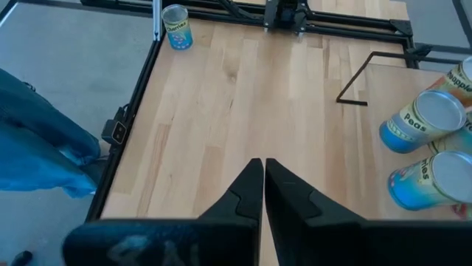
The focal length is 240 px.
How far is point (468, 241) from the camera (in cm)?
3.4
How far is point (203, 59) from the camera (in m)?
0.682
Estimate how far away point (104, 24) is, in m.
1.890
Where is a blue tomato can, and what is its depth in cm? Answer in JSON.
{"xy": [174, 12], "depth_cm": 62.4}
